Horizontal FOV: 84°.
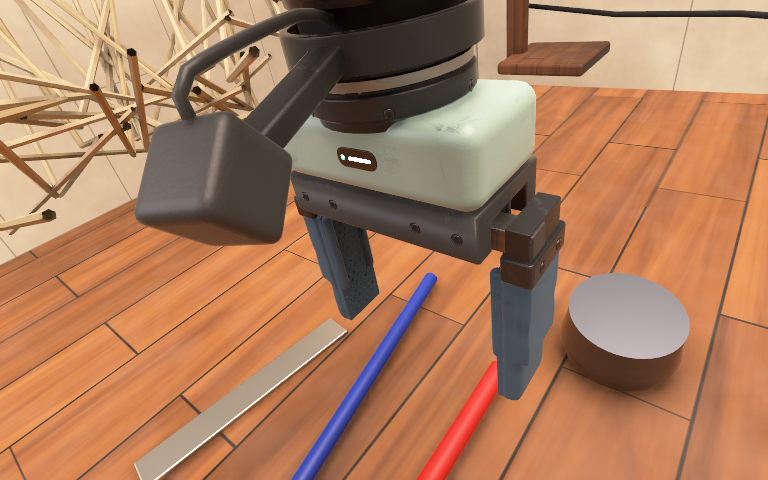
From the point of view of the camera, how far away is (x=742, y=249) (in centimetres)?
42.3

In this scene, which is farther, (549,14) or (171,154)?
(549,14)

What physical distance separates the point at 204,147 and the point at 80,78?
5.733 ft

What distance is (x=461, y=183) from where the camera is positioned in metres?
0.131

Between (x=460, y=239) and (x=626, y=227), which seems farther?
(x=626, y=227)

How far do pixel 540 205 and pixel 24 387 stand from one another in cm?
52.9

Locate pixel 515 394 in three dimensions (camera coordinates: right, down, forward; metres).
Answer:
(0.059, 0.070, 0.192)

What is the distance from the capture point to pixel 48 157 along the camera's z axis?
0.717 meters

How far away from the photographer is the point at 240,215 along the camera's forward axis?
88 millimetres

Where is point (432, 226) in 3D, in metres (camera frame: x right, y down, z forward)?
(0.017, -0.005, 0.150)

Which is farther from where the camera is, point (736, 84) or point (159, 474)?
point (736, 84)

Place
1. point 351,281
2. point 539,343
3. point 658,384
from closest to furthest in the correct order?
point 539,343 → point 351,281 → point 658,384

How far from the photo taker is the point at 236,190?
0.087 meters

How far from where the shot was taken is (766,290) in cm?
37.7

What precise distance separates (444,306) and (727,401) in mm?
227

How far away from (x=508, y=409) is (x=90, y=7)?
1.759 m

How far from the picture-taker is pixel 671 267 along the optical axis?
0.419 m

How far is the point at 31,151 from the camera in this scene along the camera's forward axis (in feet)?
4.522

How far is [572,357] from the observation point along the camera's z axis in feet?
1.103

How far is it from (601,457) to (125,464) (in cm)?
36.0

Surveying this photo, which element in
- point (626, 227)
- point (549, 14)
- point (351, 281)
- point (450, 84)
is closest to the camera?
point (450, 84)

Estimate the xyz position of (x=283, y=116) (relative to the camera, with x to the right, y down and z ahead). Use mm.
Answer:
(-25, -31, 105)

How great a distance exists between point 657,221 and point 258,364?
0.457 metres
